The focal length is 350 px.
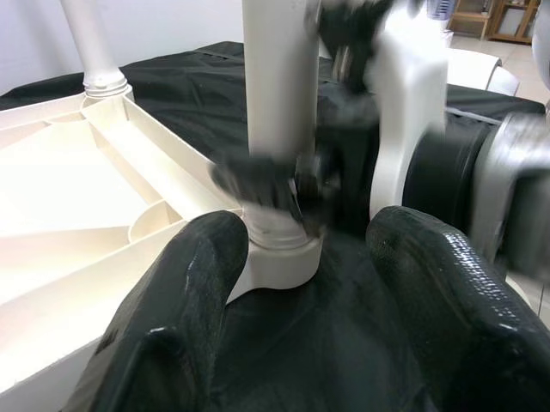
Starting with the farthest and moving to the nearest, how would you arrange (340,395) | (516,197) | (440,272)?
(340,395) > (516,197) > (440,272)

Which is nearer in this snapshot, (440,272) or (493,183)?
(440,272)

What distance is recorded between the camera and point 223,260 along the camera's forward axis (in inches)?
3.10

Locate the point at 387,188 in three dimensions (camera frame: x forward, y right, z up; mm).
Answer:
(98, 31, 5)

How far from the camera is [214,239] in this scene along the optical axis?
8.0cm

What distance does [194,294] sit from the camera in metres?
0.06

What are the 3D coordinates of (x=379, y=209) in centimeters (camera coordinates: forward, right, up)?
(10.0, 2.9, -0.1)

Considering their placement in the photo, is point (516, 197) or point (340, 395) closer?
point (516, 197)

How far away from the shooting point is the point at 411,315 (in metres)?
0.08

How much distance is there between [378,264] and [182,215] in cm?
12.7

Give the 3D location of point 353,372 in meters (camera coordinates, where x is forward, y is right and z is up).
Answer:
(0.156, 0.034, -0.074)

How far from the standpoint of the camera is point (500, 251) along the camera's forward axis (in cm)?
9.8

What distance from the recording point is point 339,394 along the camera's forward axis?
0.15 m

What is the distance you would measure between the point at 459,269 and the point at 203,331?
4.7 centimetres

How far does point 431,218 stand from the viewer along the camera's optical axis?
0.302 ft

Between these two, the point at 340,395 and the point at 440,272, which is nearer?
the point at 440,272

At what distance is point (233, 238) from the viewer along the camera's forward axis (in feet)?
0.29

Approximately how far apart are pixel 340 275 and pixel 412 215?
0.402ft

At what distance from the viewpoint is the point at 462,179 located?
0.10 metres

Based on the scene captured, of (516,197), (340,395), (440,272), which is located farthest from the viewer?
(340,395)
